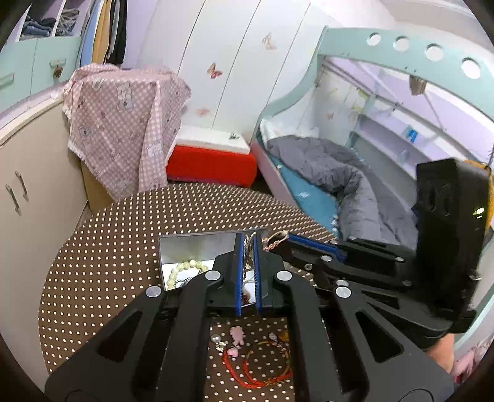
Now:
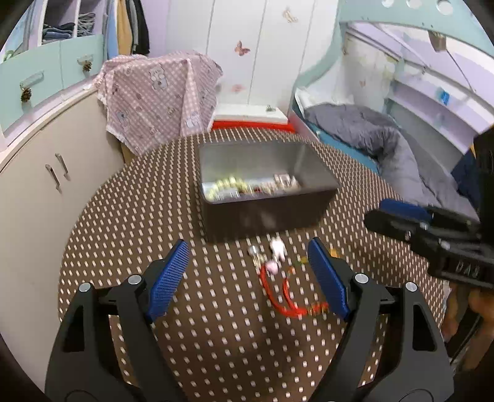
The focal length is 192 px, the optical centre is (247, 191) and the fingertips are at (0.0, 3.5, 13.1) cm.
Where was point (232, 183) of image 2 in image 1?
[192, 264]
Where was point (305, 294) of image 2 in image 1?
[263, 370]
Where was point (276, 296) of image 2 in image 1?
[238, 373]
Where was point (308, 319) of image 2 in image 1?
[265, 388]
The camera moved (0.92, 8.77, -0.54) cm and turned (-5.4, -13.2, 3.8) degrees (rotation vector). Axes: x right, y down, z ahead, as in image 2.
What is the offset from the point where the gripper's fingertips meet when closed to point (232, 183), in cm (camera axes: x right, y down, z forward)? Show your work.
Match in image 1: (192, 264)
Lens distortion: too large to triangulate
Depth by eye: about 25.5 cm
Right of the camera = (x - centre x) * depth / focal length = (232 - 247) * 25.5 / 192 = -2.0 cm
Down from the camera = (y - centre y) * depth / focal length = (183 - 191) * 25.5 / 192 = -1.1 cm
From the fingertips = (right, down, depth) - fingertips = (-2.0, -1.1, 25.5) - (0.0, 3.5, 13.1) = (-2.0, -4.6, 12.4) cm
Between the fingers? no
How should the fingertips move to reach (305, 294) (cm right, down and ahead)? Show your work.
Match in image 1: (263, 370)
Lens distortion: too large to triangulate
Depth by eye: about 16.0 cm
Right of the camera: about 5.6 cm
Down from the camera: about 10.0 cm
From the fingertips = (right, down, depth) - fingertips = (5.6, 10.0, 16.0) - (0.0, 3.5, 13.1) = (5.6, 6.5, 2.9) cm
Between the fingers? no
